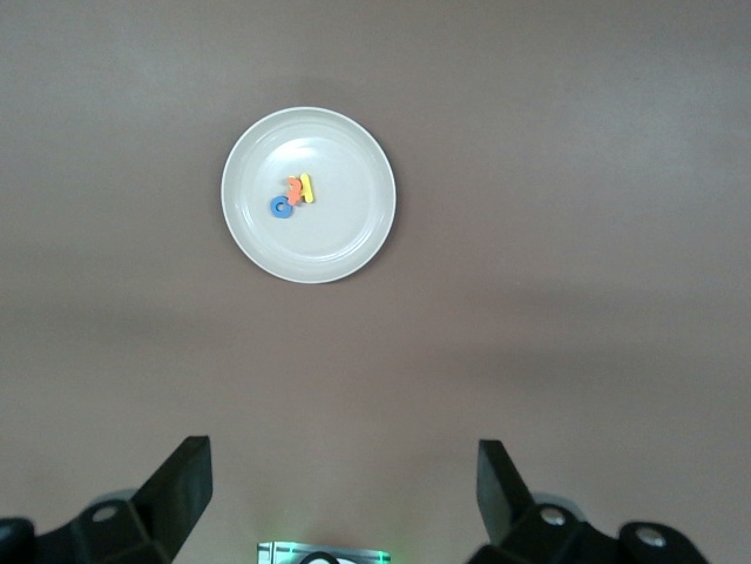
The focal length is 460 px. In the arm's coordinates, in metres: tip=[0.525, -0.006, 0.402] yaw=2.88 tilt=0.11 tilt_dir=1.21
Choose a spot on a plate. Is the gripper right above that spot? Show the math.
Plate: pixel (319, 240)
Going straight down, the gripper lands at: (369, 262)
Gap right in the image ≈ -0.059 m
Gap up in the image ≈ 0.024 m
Image right, in the arm's axes = (cos(yaw), sin(yaw)) = (cos(2.88), sin(2.88)) = (-0.966, 0.259)
Image up, in the arm's axes = (-sin(yaw), cos(yaw)) = (-0.259, -0.966)
Move = gap right × image right + gap up × image up = -0.059 × (-0.966, 0.259) + 0.024 × (-0.259, -0.966) = (0.051, -0.038) m
New position = tip + move = (0.525, -0.006) + (0.051, -0.038) = (0.576, -0.044) m
Distance to move = √(0.051² + (-0.038)²) = 0.064 m
Lined up (within 0.02 m)? 0.064 ≥ 0.02, so no
